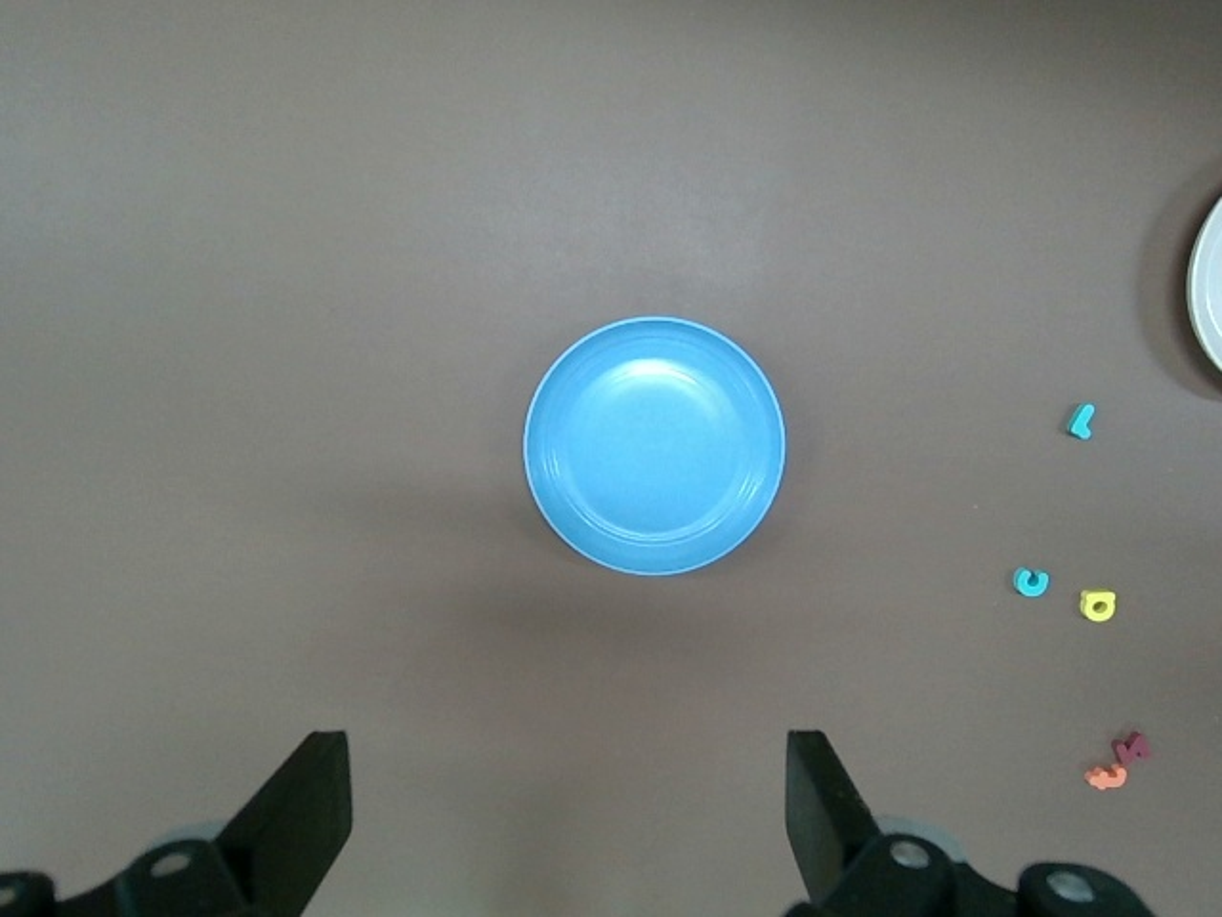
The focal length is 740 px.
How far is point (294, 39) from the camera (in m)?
0.537
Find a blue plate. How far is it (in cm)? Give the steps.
Position in the image: (655, 428)
Opposite edges: (524, 446), (783, 446)
Size in the image = 783 - 524 = 259 px
Real size ≈ 19.7 cm
Distance = focal length * real size / size in the image = 740 * 19.7 / 259 = 56.3 cm
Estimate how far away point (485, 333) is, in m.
0.571
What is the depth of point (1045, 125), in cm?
54.9
